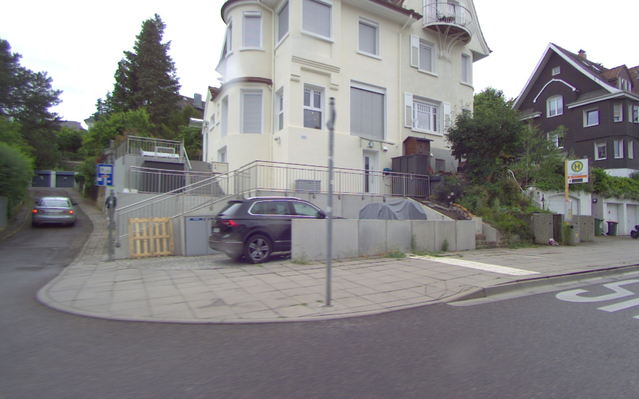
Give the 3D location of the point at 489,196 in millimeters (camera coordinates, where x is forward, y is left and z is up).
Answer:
(15594, -7632, 116)

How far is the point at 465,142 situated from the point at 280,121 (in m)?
8.50

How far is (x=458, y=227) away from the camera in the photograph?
11878mm

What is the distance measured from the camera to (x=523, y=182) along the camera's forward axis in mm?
16663

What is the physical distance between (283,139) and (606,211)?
77.8 ft

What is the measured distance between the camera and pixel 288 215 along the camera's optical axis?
8990 mm

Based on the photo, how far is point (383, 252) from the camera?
32.0ft

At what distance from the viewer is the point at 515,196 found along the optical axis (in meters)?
16.6

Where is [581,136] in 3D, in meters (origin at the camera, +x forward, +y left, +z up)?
(31.79, -24.07, 5.58)

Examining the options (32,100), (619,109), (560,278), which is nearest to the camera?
(560,278)

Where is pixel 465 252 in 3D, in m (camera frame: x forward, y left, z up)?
(9.85, -4.13, -1.45)

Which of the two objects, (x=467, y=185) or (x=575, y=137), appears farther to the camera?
(x=575, y=137)

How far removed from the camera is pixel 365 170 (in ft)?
54.6

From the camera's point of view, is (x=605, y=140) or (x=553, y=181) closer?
(x=553, y=181)

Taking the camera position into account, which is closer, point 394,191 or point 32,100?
point 394,191

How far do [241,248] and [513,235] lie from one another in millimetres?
10508

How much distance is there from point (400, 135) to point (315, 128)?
4933 mm

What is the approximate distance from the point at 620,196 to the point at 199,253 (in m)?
28.5

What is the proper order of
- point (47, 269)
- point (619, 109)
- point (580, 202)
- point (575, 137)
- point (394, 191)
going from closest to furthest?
point (47, 269) < point (394, 191) < point (580, 202) < point (619, 109) < point (575, 137)

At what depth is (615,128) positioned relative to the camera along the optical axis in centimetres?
2994

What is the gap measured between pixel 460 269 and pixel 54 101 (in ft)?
170

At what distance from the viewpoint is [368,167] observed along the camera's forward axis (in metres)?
14.0

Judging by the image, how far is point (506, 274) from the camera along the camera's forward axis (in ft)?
21.3
